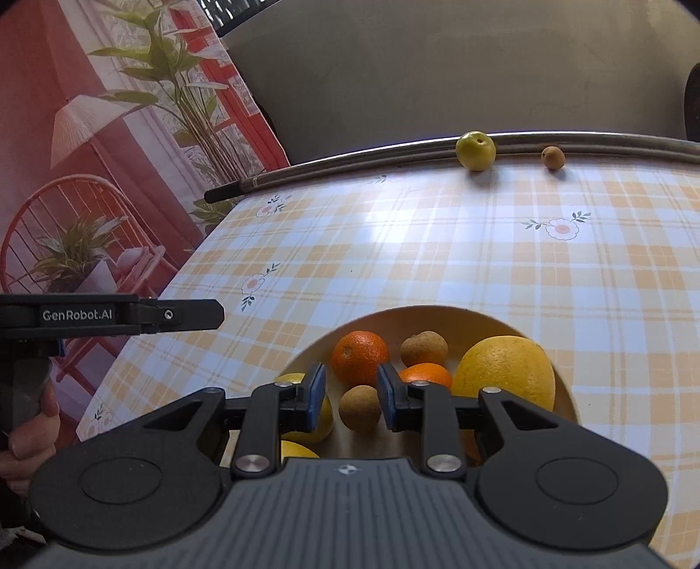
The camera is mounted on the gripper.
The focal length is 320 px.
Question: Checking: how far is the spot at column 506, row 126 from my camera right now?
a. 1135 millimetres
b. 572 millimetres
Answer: a

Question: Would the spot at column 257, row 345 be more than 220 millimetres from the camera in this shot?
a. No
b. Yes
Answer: b

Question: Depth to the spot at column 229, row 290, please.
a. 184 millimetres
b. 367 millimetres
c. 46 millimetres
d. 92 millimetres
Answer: b

